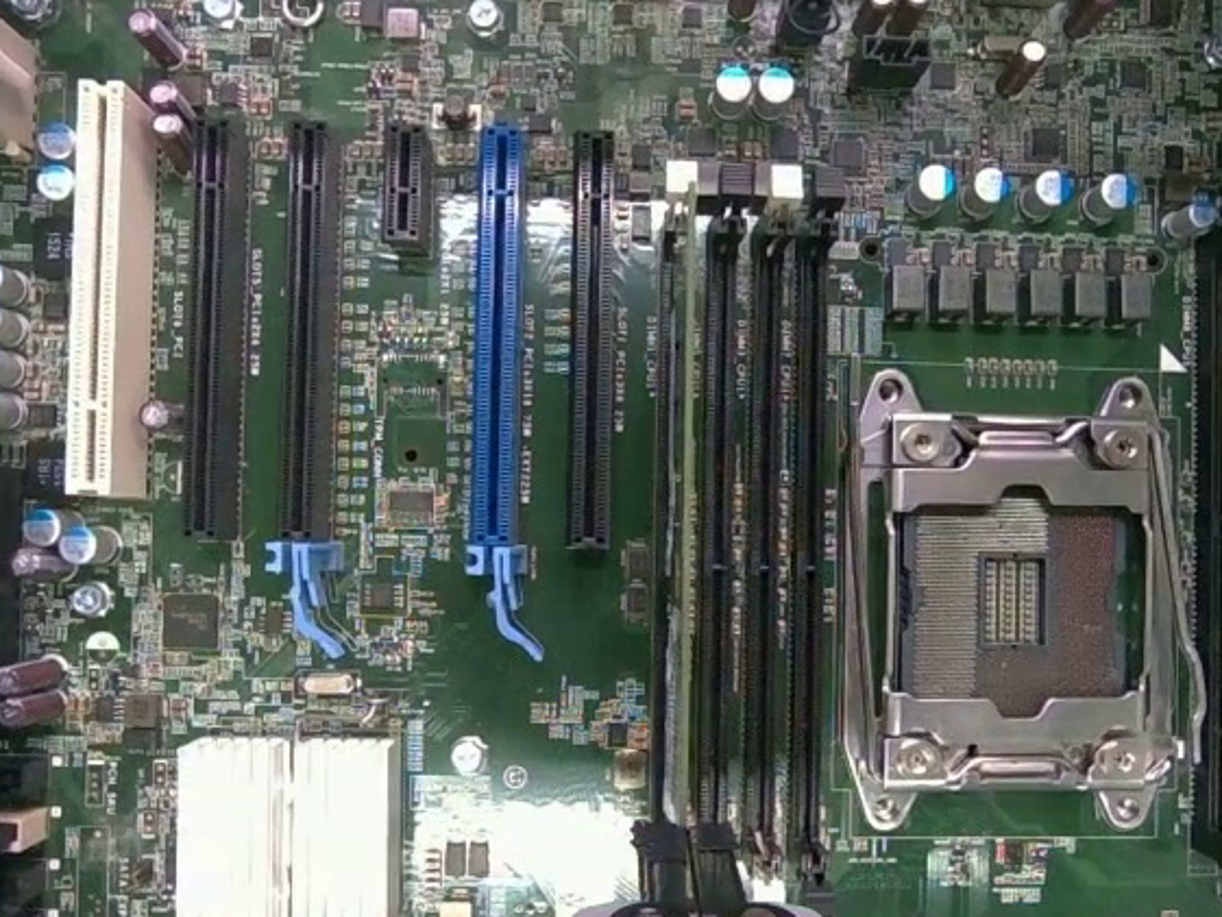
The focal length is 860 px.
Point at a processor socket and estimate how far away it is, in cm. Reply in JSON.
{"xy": [1018, 621], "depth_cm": 19.4}
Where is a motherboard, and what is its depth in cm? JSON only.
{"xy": [528, 430], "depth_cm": 19.3}
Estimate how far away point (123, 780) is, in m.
0.19
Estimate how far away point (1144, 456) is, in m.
0.19
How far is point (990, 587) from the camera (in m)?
0.19
